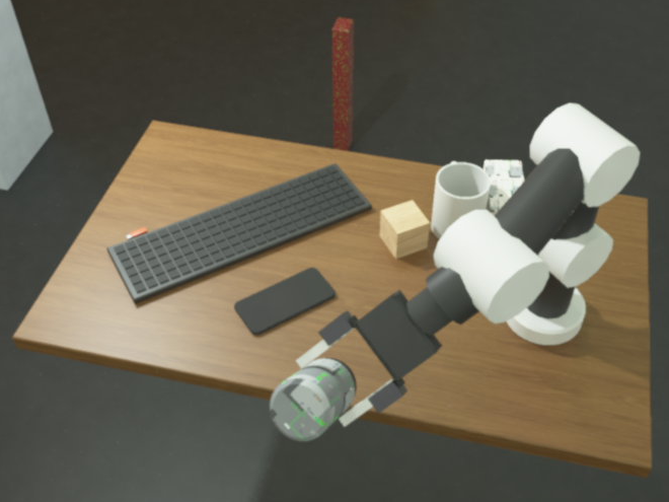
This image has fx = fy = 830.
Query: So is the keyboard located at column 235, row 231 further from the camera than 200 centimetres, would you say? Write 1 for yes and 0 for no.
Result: 0
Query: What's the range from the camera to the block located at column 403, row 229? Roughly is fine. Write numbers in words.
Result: One hundred thirty-three centimetres.
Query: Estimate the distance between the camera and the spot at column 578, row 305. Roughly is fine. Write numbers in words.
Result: One hundred twenty-five centimetres.
